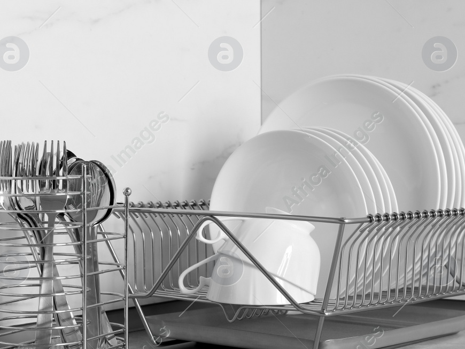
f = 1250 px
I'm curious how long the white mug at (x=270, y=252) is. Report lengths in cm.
13cm.
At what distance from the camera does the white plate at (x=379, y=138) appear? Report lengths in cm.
134cm.
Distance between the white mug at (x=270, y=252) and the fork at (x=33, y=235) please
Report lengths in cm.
22cm.
